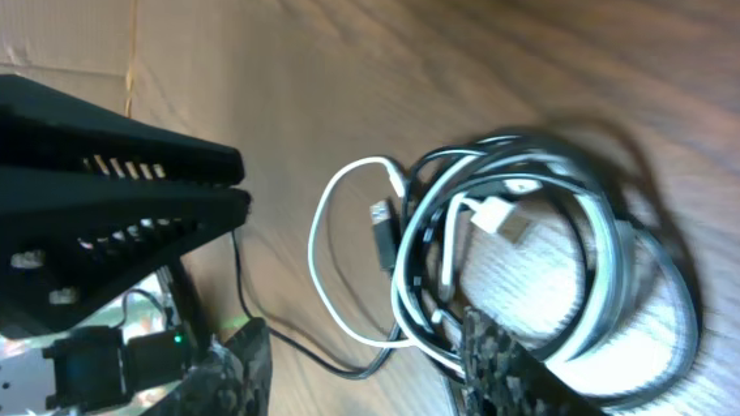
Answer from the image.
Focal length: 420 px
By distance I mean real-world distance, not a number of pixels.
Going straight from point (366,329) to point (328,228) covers 7.4 centimetres.
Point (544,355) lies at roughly 16.5 centimetres from the camera.
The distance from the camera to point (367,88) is 25.7 centimetres.
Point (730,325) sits 13.0 centimetres from the camera.
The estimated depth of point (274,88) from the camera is 35.5 centimetres.
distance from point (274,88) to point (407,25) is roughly 16.2 centimetres
